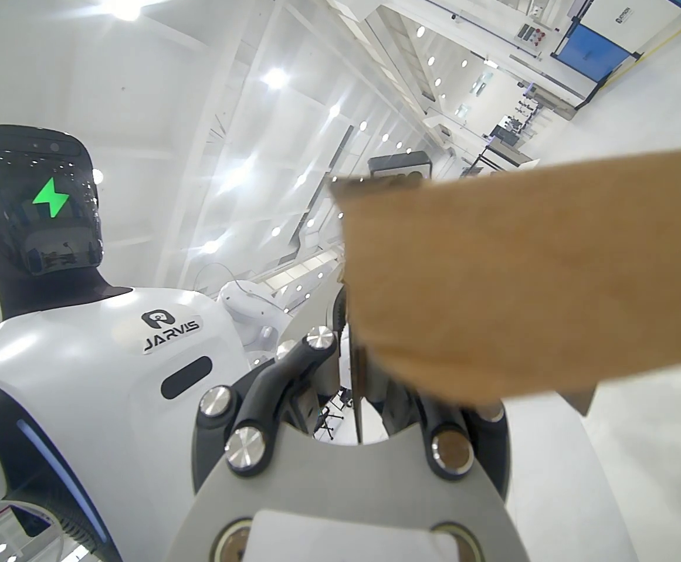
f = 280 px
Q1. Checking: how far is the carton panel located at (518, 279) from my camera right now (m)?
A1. 0.07

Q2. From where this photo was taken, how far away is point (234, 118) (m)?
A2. 3.69

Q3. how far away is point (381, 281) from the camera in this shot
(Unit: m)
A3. 0.07

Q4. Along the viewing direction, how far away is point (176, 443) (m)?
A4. 0.30

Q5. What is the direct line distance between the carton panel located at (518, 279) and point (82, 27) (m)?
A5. 3.92

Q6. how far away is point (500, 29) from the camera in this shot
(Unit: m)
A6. 3.60

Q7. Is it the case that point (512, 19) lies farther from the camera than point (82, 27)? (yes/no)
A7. yes

